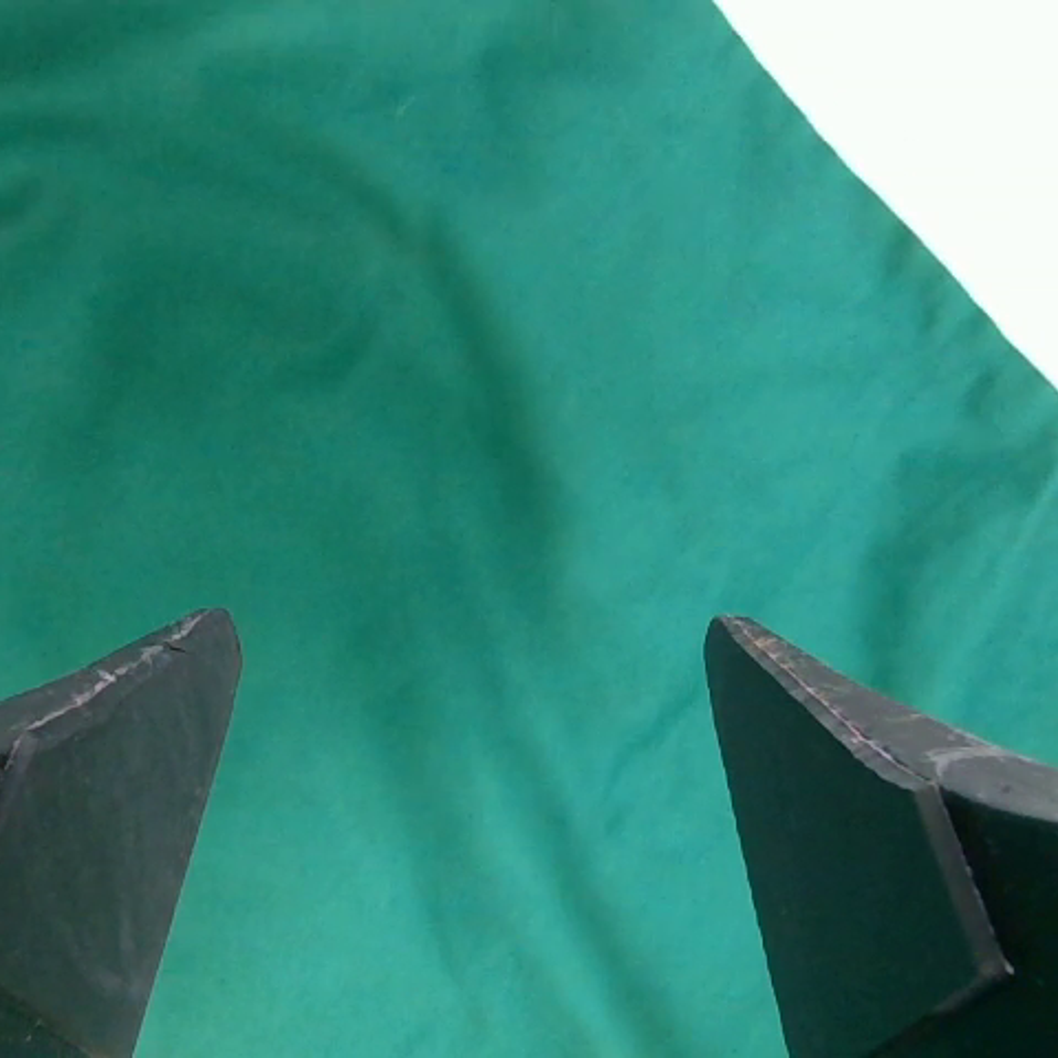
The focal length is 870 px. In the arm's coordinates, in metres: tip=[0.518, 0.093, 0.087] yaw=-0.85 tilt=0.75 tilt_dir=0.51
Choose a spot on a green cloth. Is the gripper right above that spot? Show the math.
Green cloth: at (468, 342)
Where the gripper would land: (429, 562)
Offset right in the picture ≈ 0.010 m
Offset up in the picture ≈ 0.054 m
Picture right, in the arm's axes = (cos(yaw), sin(yaw)) = (cos(-0.85), sin(-0.85)) = (0.660, -0.751)
Picture up, in the arm's axes = (-sin(yaw), cos(yaw)) = (0.751, 0.660)
Move = offset right · picture right + offset up · picture up = 0.010 · (0.660, -0.751) + 0.054 · (0.751, 0.660) = (0.047, 0.028) m
Goal = tip + move = (0.518, 0.093) + (0.047, 0.028) = (0.565, 0.121) m
Length of the move = √(0.047² + 0.028²) = 0.055 m
Lined up (within 0.02 m)? 0.055 ≥ 0.02, so no
